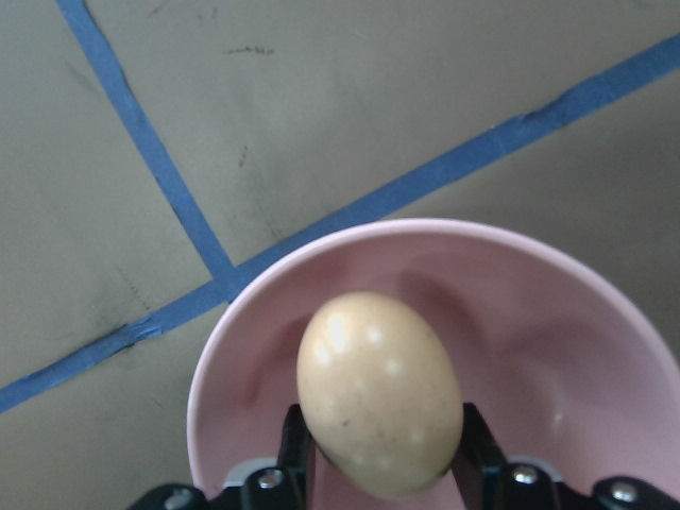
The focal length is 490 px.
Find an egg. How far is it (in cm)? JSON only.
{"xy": [378, 388], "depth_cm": 13.6}
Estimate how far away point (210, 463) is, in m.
0.149
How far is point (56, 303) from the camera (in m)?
0.210
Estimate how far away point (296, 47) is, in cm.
17.0
